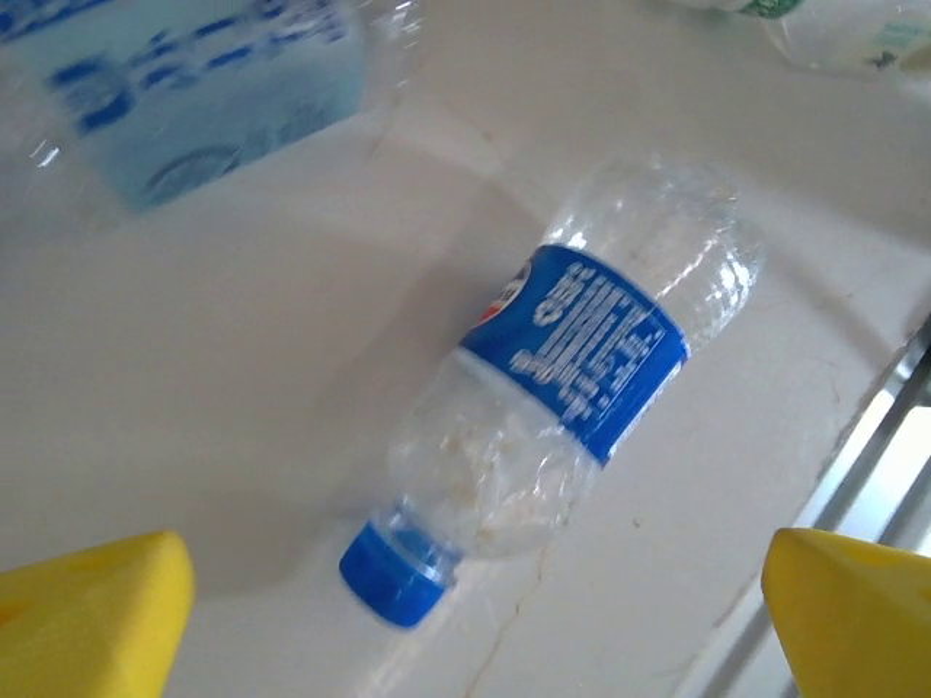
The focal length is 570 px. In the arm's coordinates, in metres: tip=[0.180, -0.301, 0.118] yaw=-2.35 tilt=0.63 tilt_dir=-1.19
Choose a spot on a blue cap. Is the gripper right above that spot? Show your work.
Blue cap: pixel (393, 573)
Going straight down, the gripper lands at: (412, 506)
Offset right in the image ≈ -0.004 m
Offset up in the image ≈ -0.017 m
Image right, in the arm's axes = (cos(yaw), sin(yaw)) = (cos(-2.35), sin(-2.35)) = (-0.703, -0.711)
Image up, in the arm's axes = (-sin(yaw), cos(yaw)) = (0.711, -0.703)
Move = offset right * image right + offset up * image up = -0.004 * (-0.703, -0.711) + (-0.017) * (0.711, -0.703) = (-0.009, 0.015) m
Target = tip + move = (0.180, -0.301) + (-0.009, 0.015) = (0.171, -0.286) m
Length of the move = sqrt((-0.009)^2 + 0.015^2) = 0.017 m
Lined up (within 0.02 m)? 0.017 < 0.02, so yes
